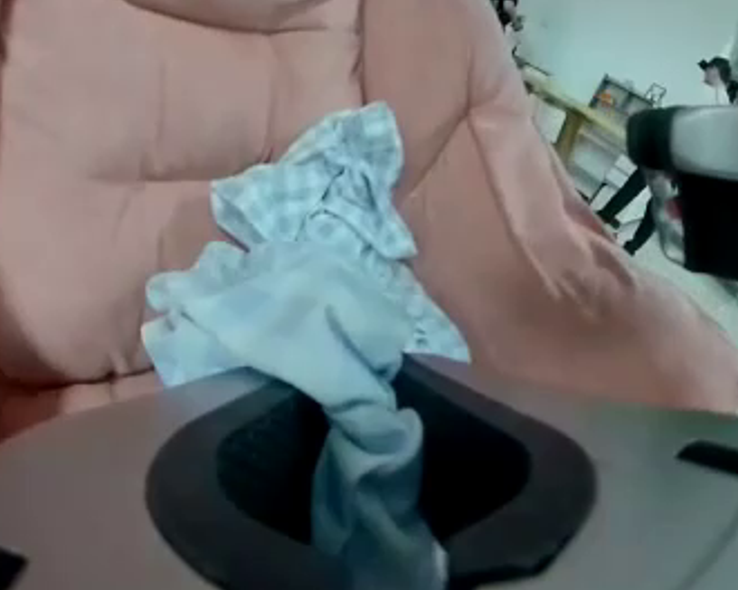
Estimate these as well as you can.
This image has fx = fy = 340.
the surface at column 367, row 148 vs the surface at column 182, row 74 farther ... The surface at column 367, row 148
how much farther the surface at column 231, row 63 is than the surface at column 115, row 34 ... 75 millimeters
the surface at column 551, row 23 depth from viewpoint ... 2825 millimeters
